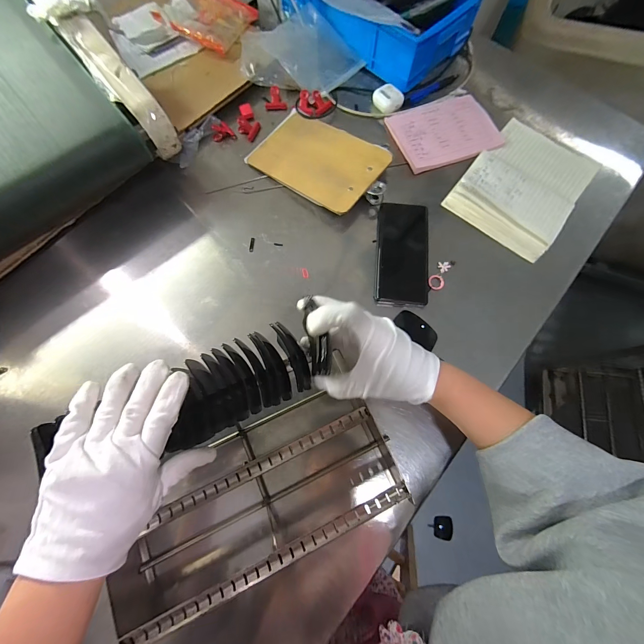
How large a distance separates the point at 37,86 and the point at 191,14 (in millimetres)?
351

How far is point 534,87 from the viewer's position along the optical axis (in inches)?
27.90

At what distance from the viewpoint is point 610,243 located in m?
1.190

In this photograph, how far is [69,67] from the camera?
405mm

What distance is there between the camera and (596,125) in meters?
0.560

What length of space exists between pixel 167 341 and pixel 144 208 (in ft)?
0.855

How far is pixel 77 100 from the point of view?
1.306ft

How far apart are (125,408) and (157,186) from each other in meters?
0.420

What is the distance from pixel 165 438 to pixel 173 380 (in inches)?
1.91

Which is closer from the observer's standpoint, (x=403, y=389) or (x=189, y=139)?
(x=403, y=389)

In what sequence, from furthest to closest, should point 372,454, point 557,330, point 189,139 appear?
point 557,330
point 189,139
point 372,454

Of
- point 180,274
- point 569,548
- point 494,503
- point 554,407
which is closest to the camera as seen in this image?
point 569,548

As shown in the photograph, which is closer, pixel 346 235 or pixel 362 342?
pixel 362 342

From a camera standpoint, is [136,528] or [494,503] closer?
[136,528]

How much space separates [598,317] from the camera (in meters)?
1.395

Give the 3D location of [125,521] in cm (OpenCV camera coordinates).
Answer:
(-15.1, 15.3, 22.6)

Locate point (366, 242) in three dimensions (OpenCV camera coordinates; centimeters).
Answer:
(6.9, -12.5, 46.4)

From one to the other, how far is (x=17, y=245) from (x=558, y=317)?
162.1 centimetres

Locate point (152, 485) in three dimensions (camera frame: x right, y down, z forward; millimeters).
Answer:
(-141, 136, 246)

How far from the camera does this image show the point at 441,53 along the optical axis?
544 mm

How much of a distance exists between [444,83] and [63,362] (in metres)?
0.794

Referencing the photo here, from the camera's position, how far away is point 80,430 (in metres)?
0.244

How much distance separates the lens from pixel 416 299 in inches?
17.13
